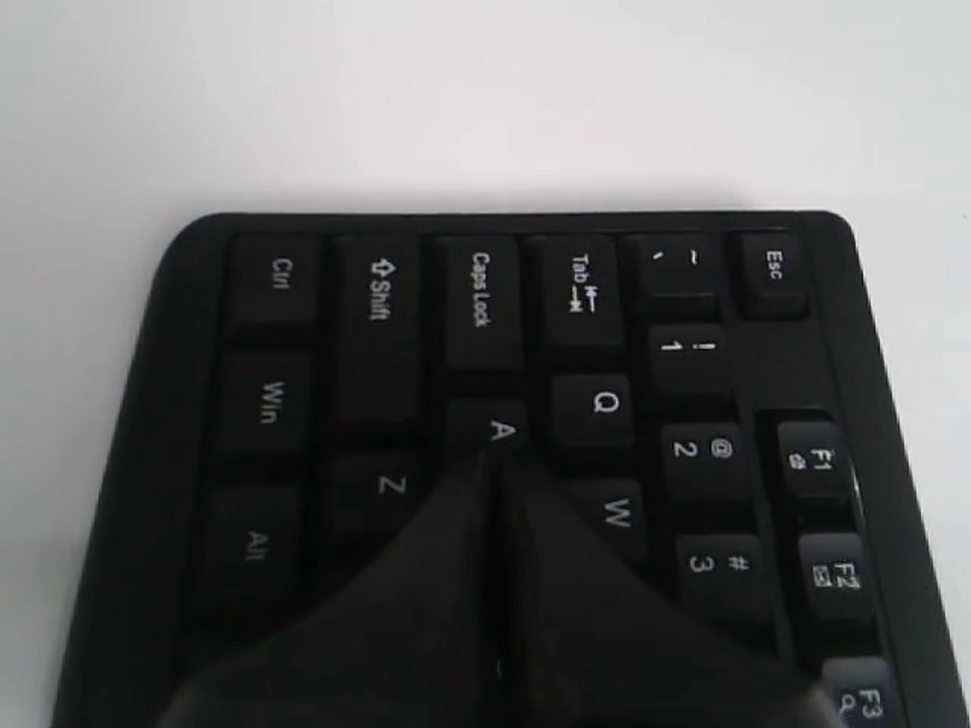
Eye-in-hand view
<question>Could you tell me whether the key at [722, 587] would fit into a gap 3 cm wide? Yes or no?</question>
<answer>Yes.</answer>
